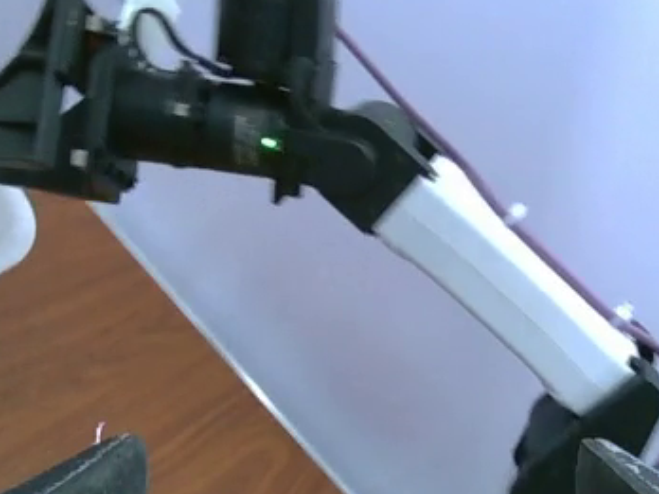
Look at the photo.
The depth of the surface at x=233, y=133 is 46.5 centimeters.
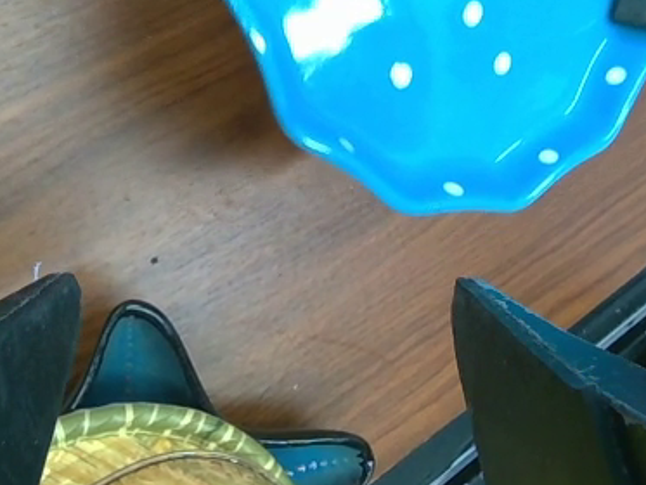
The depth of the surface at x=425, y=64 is 23.3 centimeters.
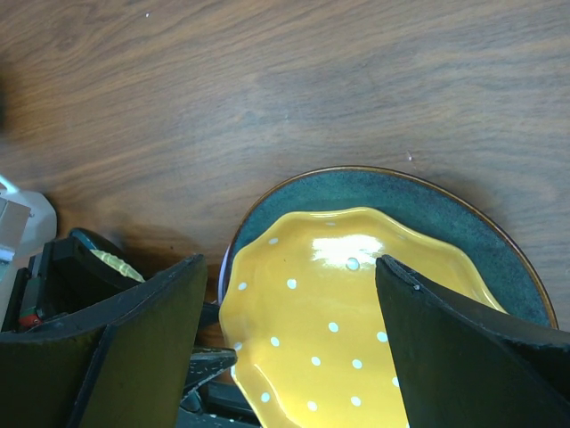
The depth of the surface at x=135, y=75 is 32.8 centimeters.
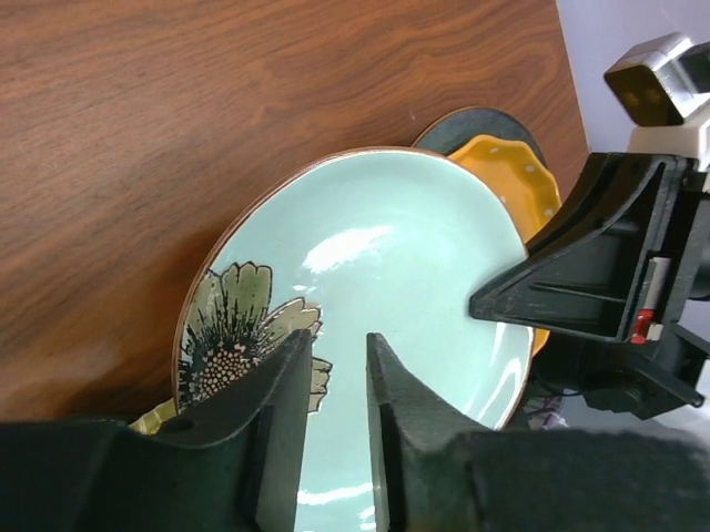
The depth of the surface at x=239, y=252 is 17.0 centimeters.
